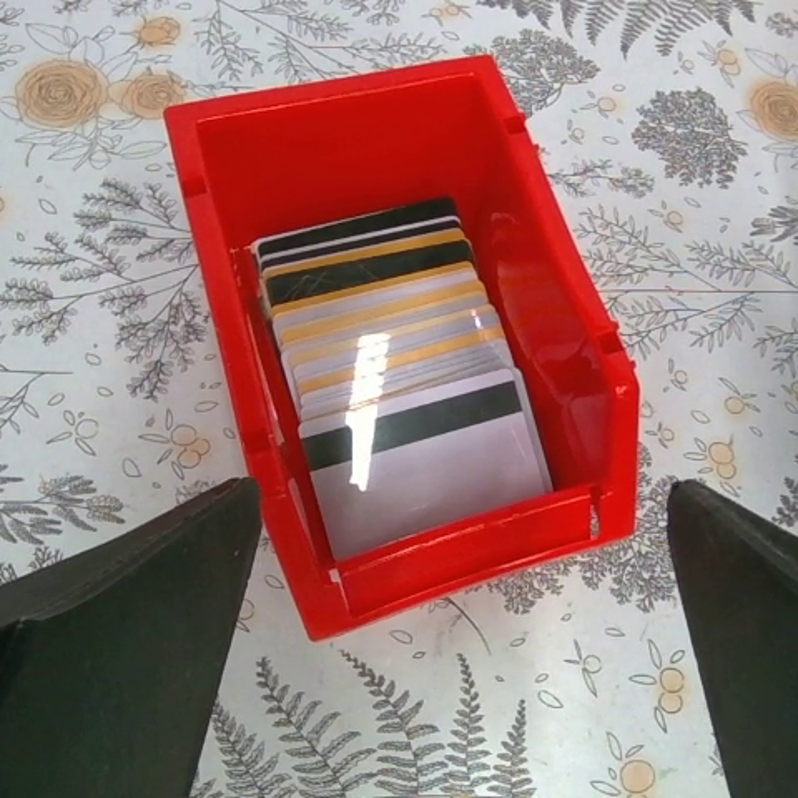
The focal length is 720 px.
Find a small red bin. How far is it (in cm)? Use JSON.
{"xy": [313, 153], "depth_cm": 26.5}
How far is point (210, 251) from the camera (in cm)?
22.1
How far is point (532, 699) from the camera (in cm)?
26.3
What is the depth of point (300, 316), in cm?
28.1
